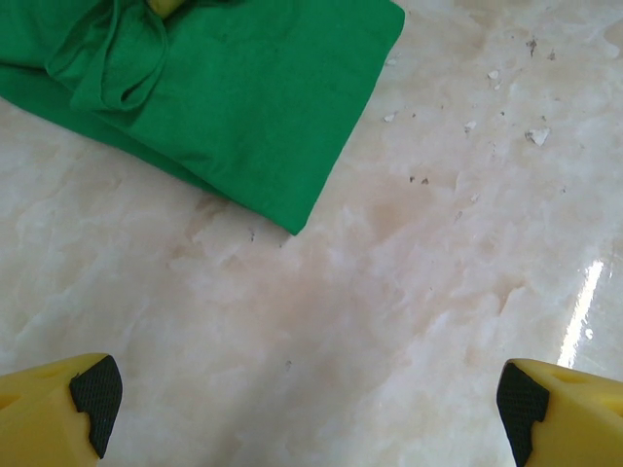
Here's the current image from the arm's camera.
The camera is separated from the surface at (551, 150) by 244 mm.
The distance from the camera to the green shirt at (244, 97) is 238 mm.
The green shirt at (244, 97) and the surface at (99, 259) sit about 144 mm from each other.
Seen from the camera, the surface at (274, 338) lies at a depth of 222 mm.
